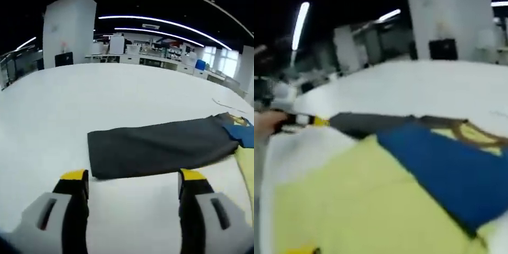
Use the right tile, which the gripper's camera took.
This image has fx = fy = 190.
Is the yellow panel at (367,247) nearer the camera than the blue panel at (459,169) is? yes
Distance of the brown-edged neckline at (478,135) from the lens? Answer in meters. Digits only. 0.335
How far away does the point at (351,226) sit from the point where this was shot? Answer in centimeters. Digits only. 23.2
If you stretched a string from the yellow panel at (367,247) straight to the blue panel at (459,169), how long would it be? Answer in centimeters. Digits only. 17.2
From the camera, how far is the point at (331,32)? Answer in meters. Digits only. 5.196
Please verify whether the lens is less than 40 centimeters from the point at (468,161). yes
